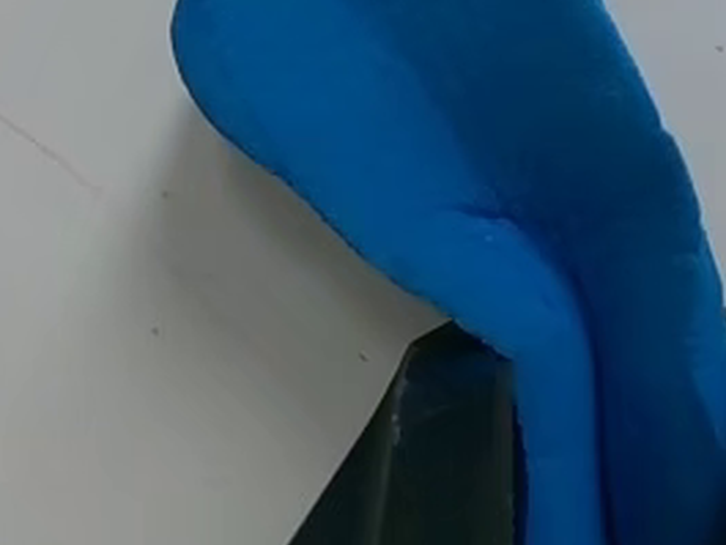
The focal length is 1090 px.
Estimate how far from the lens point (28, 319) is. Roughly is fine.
Depth: 12 centimeters.

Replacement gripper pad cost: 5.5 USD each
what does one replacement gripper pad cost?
A replacement gripper pad costs 5.5 USD.

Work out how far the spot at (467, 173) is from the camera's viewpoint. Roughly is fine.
The spot at (467, 173) sits about 9 centimeters away.

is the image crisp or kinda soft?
It's a bit soft, with not much fine detail.

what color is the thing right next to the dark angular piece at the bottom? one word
Blue

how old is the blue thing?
Can't tell its age from a photo.

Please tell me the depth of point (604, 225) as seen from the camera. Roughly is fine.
The camera is 9 centimeters from point (604, 225).

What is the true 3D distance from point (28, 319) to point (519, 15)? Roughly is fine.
approx 6 centimeters

